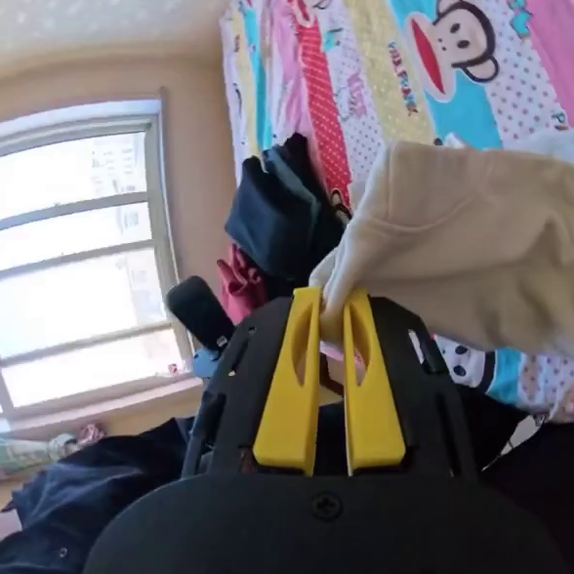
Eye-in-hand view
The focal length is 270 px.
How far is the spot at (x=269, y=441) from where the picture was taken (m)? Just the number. 0.062
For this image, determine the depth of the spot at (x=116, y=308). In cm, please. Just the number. 149.8
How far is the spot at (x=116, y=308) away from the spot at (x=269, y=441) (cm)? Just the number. 176.9
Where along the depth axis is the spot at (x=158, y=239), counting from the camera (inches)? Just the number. 60.7
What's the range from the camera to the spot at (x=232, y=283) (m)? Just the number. 0.776
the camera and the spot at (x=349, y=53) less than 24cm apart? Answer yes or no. no
